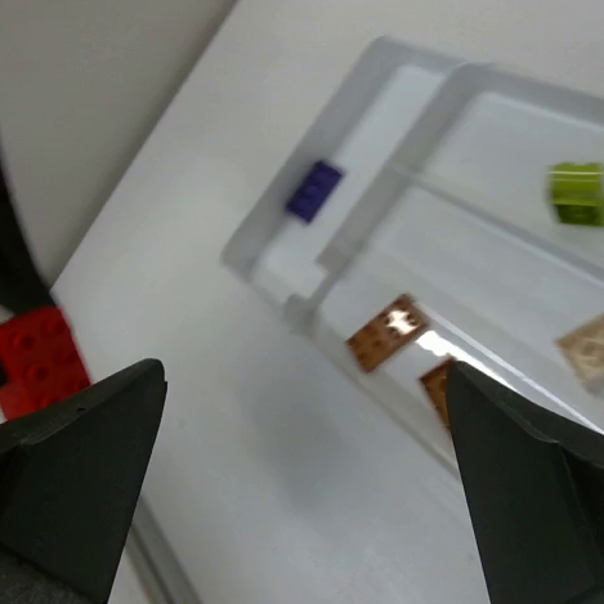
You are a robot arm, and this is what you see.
If the aim is to nudge the purple plastic brick at [325, 177] so it ends up further from the red lego at [32, 344], should the gripper contact the purple plastic brick at [325, 177] on its left or right side from the camera's perspective? left
After exchanging the positions of the red lego at [32, 344] and the purple plastic brick at [325, 177], would the camera see the purple plastic brick at [325, 177] as the nearer of the two? yes
In a depth map coloured red for near and blue for far, would the purple plastic brick at [325, 177] be redder than the red lego at [32, 344]? no
After trading the spots of the purple plastic brick at [325, 177] and the red lego at [32, 344], which way would the red lego at [32, 344] have moved in the picture, right or left? right
